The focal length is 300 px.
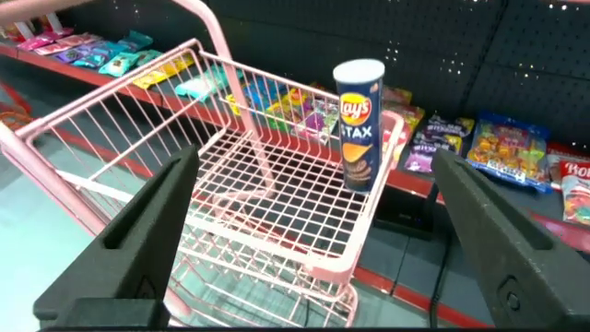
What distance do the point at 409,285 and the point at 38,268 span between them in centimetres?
144.1

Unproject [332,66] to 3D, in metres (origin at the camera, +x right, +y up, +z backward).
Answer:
(0.112, 0.328, -0.920)

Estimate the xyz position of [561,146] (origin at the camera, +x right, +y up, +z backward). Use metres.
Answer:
(0.671, 0.069, -0.750)

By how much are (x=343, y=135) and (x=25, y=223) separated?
64.27 inches

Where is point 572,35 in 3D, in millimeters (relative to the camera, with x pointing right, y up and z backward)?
(585, 293, -631)

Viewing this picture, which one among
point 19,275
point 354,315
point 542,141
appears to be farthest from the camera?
point 19,275

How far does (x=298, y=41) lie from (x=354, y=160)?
0.598 meters

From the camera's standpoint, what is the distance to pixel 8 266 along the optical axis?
1.226 m

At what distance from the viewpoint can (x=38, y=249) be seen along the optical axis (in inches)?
50.30

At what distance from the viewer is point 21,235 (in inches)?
52.08

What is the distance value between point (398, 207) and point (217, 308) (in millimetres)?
687

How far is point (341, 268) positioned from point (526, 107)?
29.26 inches

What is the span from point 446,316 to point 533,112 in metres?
0.606

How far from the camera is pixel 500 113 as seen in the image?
785mm

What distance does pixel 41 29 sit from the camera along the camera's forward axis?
1.426m

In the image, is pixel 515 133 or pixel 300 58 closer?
pixel 515 133

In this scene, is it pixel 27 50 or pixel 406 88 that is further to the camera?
pixel 27 50

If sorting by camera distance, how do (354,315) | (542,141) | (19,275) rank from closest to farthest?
1. (542,141)
2. (354,315)
3. (19,275)

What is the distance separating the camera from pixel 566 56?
65.9cm

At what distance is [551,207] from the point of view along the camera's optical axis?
0.614 m

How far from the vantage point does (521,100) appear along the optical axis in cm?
74.9

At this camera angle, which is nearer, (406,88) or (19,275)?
(406,88)

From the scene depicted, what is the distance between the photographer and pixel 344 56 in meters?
0.881
